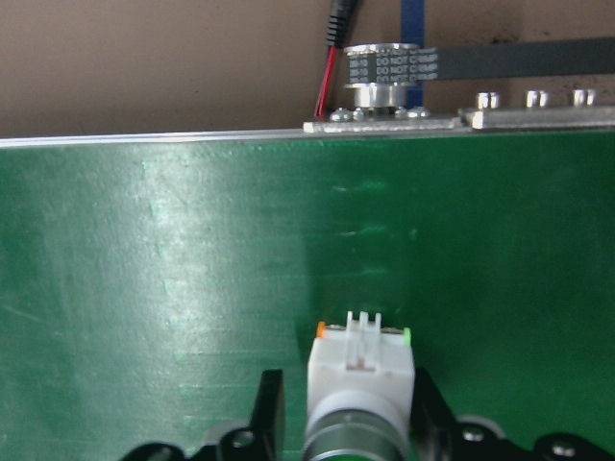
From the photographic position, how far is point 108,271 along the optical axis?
165 mm

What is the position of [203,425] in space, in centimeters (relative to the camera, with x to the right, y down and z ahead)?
(-4.4, 7.9, 17.9)

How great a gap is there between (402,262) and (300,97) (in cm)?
9.6

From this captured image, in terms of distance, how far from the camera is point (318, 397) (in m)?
0.14

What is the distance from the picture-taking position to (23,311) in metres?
0.18

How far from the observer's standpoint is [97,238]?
162 millimetres

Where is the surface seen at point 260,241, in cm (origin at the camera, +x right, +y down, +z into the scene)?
(-1.8, 0.4, 15.5)

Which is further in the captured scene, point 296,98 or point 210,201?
point 296,98

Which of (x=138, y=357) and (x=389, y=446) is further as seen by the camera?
(x=138, y=357)

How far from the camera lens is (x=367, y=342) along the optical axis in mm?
147

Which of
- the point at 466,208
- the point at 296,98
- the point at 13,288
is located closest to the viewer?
the point at 466,208

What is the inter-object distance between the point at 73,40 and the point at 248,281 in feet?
0.48

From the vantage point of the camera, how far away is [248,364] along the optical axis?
0.17m

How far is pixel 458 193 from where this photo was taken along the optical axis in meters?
0.14

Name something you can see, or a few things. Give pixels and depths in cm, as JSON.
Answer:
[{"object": "button", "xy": [360, 369], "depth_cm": 13.6}]

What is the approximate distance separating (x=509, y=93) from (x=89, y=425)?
22.9 cm

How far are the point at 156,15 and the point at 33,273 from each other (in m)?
0.12

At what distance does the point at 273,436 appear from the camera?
0.380 feet
